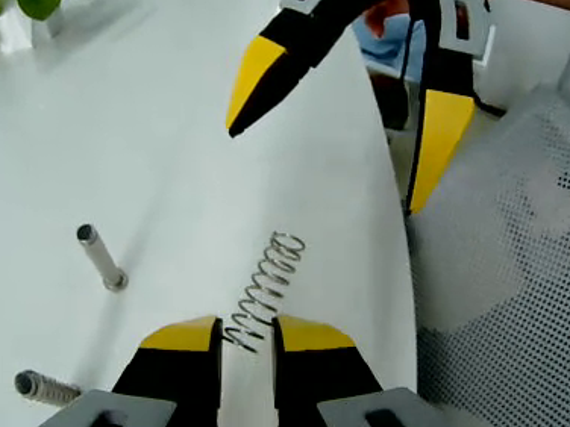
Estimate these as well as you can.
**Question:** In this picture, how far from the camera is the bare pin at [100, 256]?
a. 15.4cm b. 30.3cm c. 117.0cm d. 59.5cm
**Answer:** a.

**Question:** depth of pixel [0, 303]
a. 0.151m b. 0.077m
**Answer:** a.

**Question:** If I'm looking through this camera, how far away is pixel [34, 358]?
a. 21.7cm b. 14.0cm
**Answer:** b.

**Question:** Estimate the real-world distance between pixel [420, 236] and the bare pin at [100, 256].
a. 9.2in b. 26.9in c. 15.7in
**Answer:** a.

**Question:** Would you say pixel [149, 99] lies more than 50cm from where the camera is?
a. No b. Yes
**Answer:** a.

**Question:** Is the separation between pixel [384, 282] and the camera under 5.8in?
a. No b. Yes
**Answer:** a.

